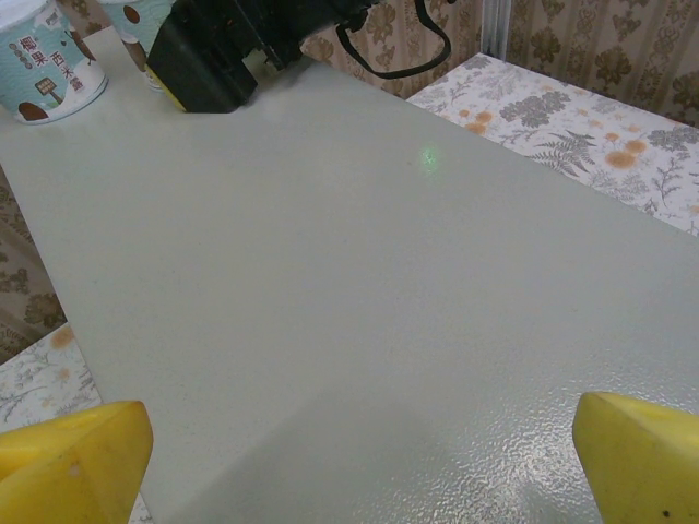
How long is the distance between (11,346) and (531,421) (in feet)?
2.542

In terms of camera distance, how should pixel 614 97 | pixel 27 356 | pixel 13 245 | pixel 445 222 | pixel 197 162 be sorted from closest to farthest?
1. pixel 445 222
2. pixel 197 162
3. pixel 13 245
4. pixel 27 356
5. pixel 614 97

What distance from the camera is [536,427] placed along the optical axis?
5.12 inches

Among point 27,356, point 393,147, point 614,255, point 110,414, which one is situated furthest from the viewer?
point 27,356

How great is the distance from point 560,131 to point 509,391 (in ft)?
2.328

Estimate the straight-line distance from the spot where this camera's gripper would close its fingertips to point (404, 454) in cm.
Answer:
4.8

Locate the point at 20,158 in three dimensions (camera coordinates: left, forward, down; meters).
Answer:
(0.227, 0.287, -0.071)

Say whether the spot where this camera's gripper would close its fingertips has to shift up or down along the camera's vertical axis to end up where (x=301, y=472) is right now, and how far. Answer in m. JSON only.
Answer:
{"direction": "down", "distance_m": 0.032}

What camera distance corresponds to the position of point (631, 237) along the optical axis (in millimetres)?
165

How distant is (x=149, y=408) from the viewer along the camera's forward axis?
0.157 metres

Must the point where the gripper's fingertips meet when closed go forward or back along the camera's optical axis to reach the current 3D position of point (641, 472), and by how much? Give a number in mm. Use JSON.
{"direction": "back", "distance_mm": 20}

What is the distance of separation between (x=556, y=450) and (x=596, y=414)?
0.157ft

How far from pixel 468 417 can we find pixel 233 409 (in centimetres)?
8.1

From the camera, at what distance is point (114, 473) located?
3.20 inches

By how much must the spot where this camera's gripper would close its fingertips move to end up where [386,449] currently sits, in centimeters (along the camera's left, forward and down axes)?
(-0.9, 4.0, 2.5)

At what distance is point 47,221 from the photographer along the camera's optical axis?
240mm

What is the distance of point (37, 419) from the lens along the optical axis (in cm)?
56.2

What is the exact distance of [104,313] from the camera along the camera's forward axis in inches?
7.48

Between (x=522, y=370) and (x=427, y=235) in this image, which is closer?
(x=522, y=370)

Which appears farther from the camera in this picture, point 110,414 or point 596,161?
point 596,161

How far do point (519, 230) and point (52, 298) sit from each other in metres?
0.708

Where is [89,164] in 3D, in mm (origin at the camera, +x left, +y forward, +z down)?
(168, 268, -63)

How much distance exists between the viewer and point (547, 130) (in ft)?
2.394

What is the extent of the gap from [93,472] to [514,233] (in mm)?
160

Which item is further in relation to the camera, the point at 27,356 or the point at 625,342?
the point at 27,356

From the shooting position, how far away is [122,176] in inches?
9.96

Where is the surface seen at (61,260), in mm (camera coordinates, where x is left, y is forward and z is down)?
(150, 217, -1)
